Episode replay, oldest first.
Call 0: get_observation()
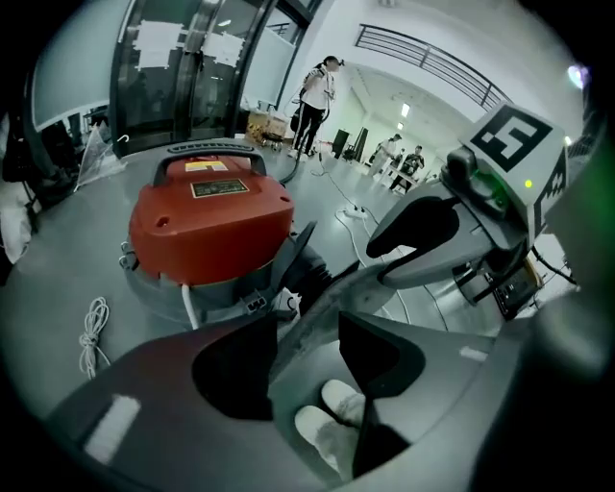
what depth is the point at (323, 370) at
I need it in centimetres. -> Somewhere near 37.4 centimeters.
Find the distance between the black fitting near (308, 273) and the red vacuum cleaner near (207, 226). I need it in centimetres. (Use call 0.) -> It's about 10.9 centimeters.
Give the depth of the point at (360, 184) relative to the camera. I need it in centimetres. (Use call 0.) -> Close to 226.8 centimeters.
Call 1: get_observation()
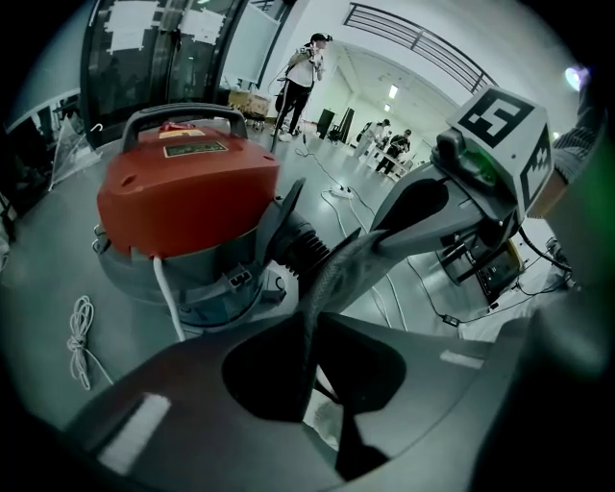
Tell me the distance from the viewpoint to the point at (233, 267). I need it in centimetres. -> That's 15.1 centimeters.
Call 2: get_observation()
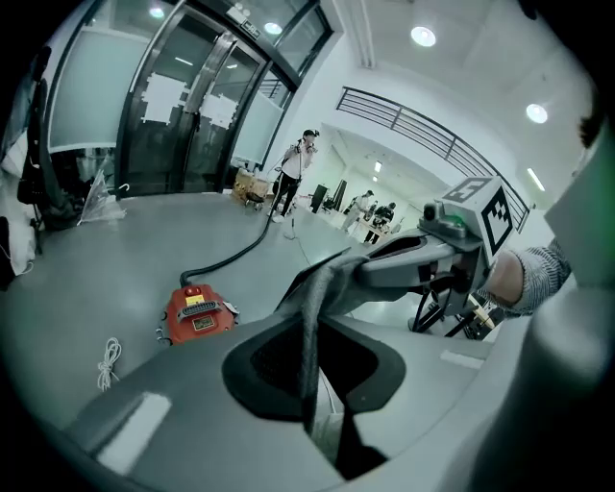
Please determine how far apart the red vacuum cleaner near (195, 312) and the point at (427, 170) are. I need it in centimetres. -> About 489.7 centimeters apart.
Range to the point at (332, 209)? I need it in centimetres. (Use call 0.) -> Estimated at 118.7 centimeters.
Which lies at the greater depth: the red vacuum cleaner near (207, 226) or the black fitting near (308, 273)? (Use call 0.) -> The black fitting is deeper.
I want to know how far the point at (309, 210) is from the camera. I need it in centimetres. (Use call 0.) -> It's roughly 104.0 centimeters from the lens.
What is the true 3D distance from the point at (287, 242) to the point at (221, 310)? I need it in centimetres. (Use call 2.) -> Best guess: 161.2 centimeters.
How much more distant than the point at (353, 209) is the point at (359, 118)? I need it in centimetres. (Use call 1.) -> by 524.7 centimeters
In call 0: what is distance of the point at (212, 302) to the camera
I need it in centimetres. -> Roughly 13.6 centimeters.
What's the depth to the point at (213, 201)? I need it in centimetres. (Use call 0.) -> Its depth is about 11.9 centimeters.
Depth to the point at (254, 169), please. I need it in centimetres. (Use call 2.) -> 299.1 centimeters.
